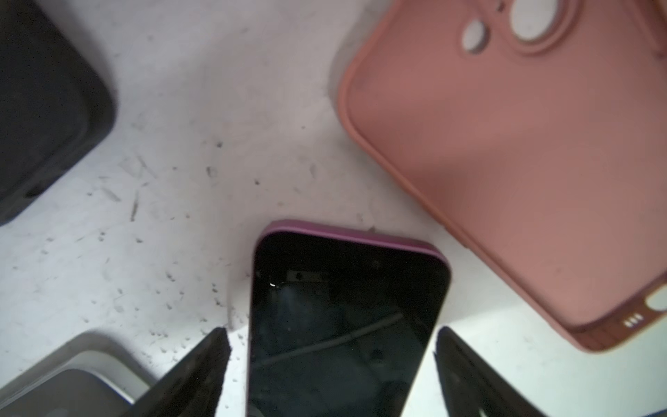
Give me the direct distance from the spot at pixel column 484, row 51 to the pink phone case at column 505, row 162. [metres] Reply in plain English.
The spot at pixel column 484, row 51 and the pink phone case at column 505, row 162 sit about 0.03 m from each other.
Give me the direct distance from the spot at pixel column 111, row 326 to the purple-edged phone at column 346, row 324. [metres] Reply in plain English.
The spot at pixel column 111, row 326 and the purple-edged phone at column 346, row 324 sit about 0.10 m from each other.
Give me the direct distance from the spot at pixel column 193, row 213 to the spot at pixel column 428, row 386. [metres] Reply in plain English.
The spot at pixel column 193, row 213 and the spot at pixel column 428, row 386 sit about 0.13 m from each other.
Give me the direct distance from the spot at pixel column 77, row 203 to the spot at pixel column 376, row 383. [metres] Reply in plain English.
The spot at pixel column 77, row 203 and the spot at pixel column 376, row 383 sit about 0.13 m from each other.
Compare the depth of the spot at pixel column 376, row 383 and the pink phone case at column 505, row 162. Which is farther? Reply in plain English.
Looking at the spot at pixel column 376, row 383 and the pink phone case at column 505, row 162, the one further back is the spot at pixel column 376, row 383.
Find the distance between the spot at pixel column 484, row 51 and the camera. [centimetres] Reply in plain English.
The depth of the spot at pixel column 484, row 51 is 7 cm.
